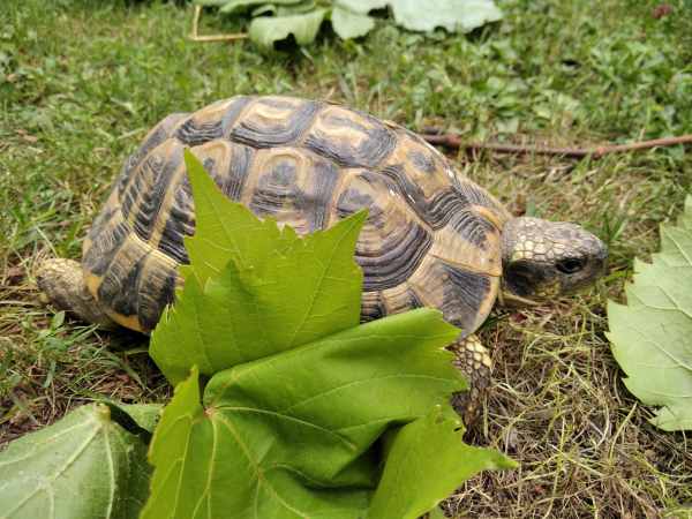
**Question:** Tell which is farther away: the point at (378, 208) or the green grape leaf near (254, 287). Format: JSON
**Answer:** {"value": "point at (378, 208)"}

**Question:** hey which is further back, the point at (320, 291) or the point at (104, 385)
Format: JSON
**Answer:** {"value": "point at (104, 385)"}

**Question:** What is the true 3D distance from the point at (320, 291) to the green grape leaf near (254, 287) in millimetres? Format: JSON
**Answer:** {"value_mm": 25}

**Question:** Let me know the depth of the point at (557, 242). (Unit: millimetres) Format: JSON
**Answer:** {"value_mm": 488}

